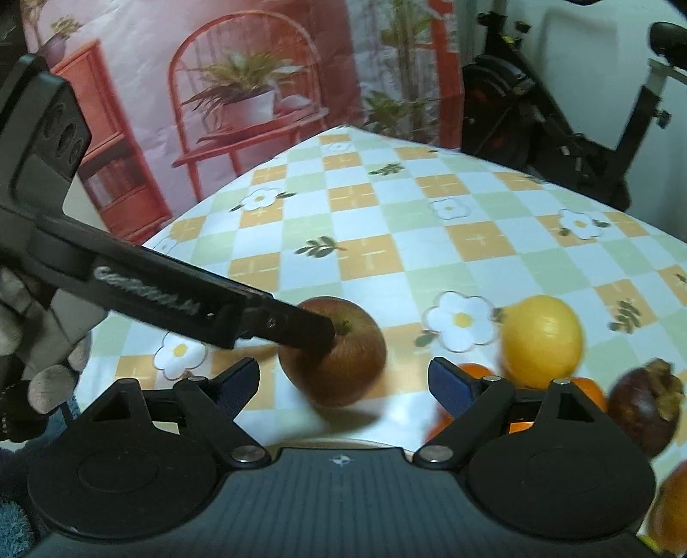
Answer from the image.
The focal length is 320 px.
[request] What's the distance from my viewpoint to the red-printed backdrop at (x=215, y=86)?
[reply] Roughly 66.9 centimeters
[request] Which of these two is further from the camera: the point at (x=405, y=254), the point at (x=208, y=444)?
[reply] The point at (x=405, y=254)
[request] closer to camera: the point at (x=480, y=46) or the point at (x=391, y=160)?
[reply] The point at (x=391, y=160)
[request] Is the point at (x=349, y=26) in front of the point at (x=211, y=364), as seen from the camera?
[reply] No
